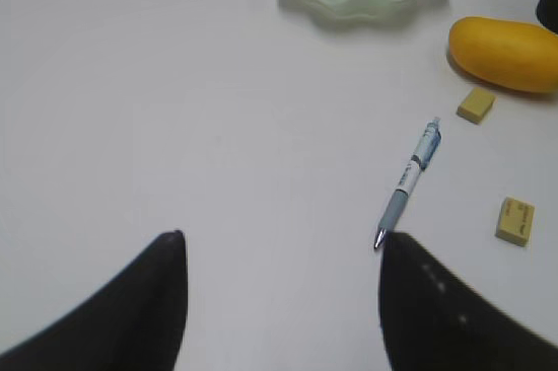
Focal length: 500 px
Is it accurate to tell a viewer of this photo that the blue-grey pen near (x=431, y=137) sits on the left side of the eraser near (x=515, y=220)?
yes
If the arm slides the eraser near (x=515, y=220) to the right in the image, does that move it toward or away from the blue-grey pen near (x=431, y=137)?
away from
